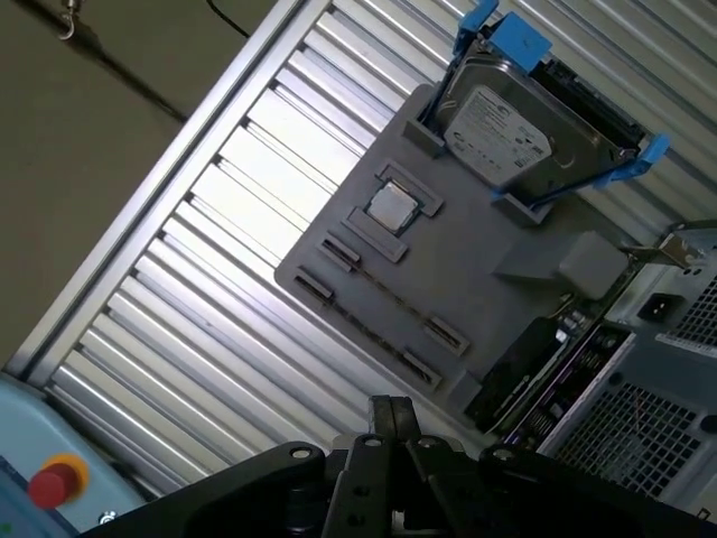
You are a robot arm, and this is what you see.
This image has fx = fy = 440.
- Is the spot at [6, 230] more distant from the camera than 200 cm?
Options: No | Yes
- No
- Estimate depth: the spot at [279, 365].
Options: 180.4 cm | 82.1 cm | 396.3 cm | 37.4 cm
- 37.4 cm
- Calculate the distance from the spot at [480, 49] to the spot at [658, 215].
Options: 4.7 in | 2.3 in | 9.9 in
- 9.9 in
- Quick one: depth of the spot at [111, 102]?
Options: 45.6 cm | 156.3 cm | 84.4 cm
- 84.4 cm
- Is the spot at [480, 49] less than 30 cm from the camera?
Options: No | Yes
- Yes
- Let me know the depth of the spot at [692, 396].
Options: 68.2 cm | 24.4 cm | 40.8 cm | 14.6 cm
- 24.4 cm
